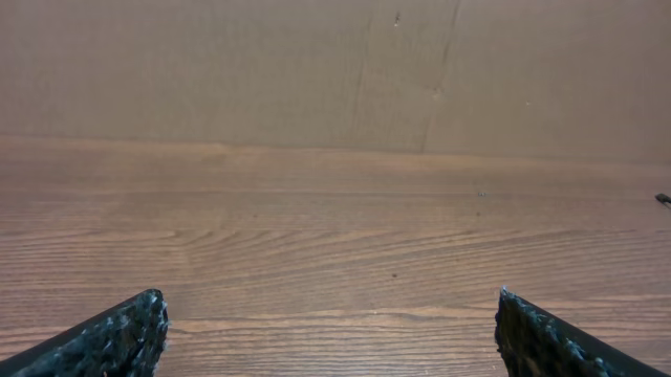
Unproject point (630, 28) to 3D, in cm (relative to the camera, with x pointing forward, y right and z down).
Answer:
(62.5, 54.3, -29.6)

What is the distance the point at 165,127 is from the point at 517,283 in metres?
0.566

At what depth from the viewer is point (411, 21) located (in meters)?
0.558

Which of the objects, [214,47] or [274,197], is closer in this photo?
[274,197]

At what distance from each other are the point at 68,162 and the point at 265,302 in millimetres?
390

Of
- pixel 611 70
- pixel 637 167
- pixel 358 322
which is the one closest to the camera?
pixel 358 322

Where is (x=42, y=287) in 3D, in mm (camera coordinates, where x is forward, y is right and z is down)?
(294, -257, 86)

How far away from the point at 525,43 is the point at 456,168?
0.832 ft

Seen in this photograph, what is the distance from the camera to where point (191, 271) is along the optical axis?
32.9 centimetres

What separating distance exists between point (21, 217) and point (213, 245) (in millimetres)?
215

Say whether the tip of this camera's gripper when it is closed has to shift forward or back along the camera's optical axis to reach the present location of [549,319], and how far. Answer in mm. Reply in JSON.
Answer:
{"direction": "back", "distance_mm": 19}

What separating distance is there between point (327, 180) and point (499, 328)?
436 mm

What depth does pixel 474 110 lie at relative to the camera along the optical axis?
0.653m

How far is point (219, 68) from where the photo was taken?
54.4 cm

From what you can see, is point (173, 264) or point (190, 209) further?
point (190, 209)

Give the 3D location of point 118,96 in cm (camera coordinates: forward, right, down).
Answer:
(53.8, -34.7, -14.7)

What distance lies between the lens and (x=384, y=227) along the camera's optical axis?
43.3 centimetres

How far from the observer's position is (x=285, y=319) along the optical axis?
11.56 inches

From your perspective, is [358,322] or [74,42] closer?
[358,322]

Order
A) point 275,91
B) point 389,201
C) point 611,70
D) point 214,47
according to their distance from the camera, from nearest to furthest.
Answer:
point 389,201, point 214,47, point 275,91, point 611,70

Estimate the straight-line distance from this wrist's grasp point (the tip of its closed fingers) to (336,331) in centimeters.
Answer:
21.4

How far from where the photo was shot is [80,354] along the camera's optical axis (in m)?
0.064

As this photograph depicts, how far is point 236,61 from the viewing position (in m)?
0.543

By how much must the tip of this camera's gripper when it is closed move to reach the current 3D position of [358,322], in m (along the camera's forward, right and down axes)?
(0.206, 0.019, 0.084)

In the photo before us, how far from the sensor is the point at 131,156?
51.9 cm

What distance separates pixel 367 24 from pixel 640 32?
0.524m

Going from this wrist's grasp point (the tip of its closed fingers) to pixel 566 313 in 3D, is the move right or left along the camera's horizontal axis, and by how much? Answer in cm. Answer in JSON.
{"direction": "right", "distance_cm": 23.1}
